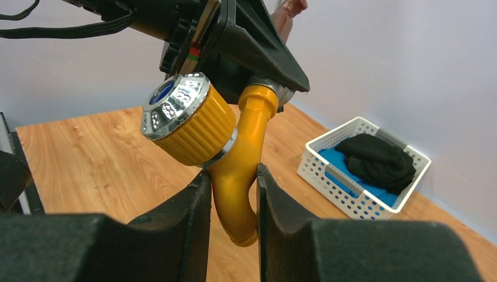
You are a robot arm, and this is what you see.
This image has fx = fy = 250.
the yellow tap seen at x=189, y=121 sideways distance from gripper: 18 millimeters left
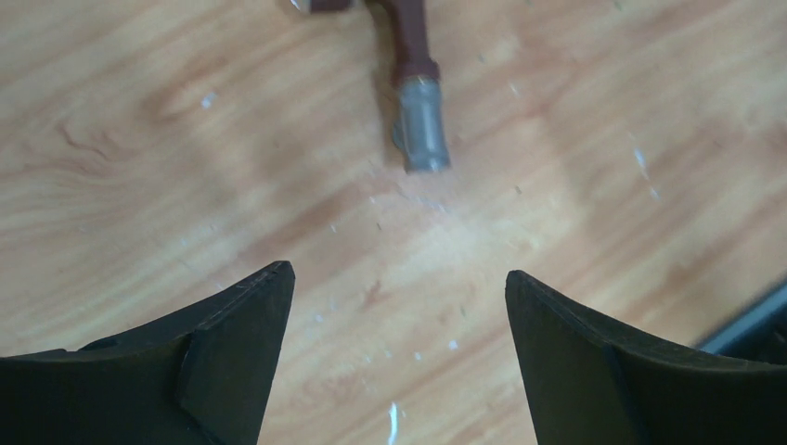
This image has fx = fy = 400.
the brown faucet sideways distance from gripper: 9 millimeters right
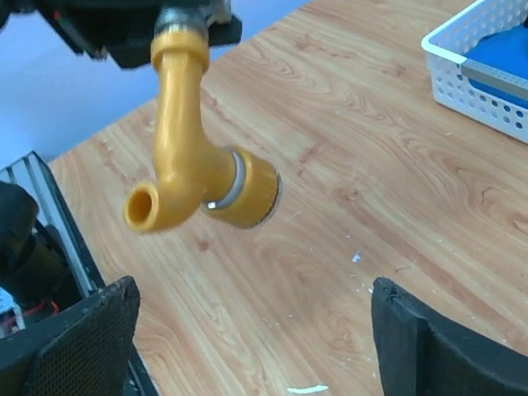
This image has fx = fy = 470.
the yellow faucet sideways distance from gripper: 21 millimeters left
